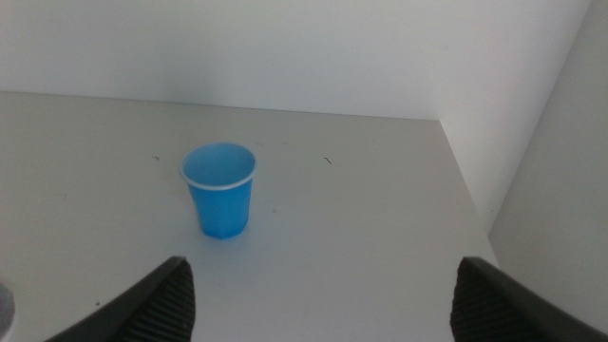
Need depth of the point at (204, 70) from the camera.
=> 60.2 centimetres
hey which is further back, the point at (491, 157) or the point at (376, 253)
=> The point at (491, 157)
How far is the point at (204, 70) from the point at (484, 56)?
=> 37.6 centimetres
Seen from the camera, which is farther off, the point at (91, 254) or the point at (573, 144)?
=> The point at (573, 144)
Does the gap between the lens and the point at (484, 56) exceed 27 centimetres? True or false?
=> True
